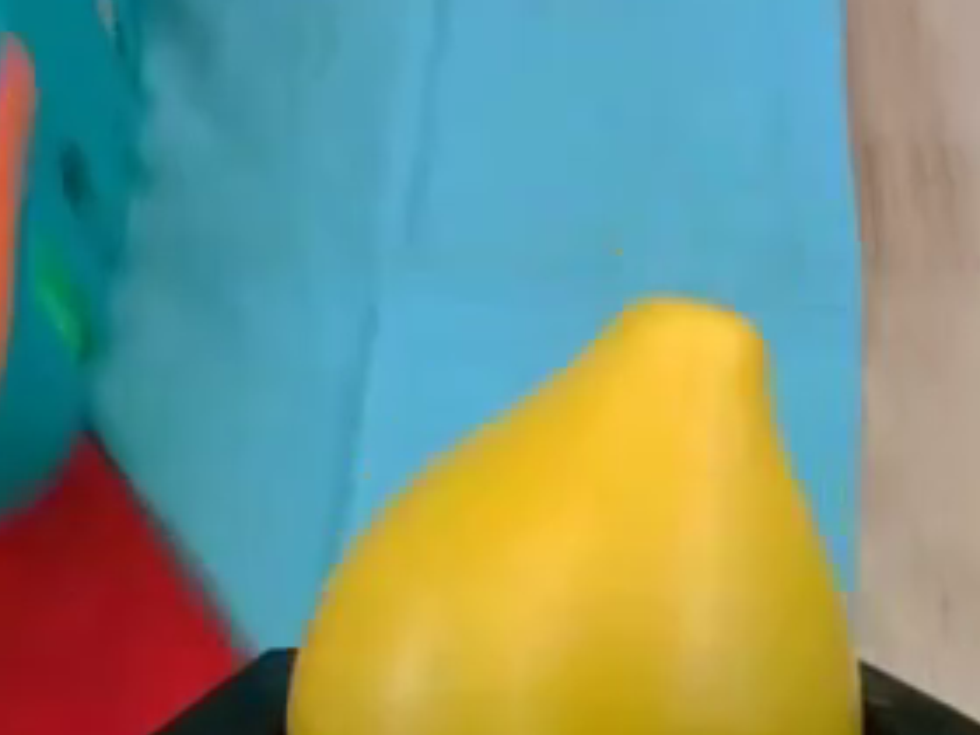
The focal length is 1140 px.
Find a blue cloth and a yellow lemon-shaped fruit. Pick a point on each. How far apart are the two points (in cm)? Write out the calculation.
Blue cloth: pixel (495, 57), depth: about 31.0 cm
Yellow lemon-shaped fruit: pixel (575, 691), depth: about 7.1 cm
Offset in the image plane: about 13.5 cm
Depth offset = 31.0 - 7.1 = 23.9 cm
Distance = sqrt(offset in the image plane^2 + depth offset^2) = sqrt(13.5^2 + 23.9^2) = 27.4 cm
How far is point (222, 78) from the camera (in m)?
0.32
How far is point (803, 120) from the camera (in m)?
0.29
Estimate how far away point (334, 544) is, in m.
0.26
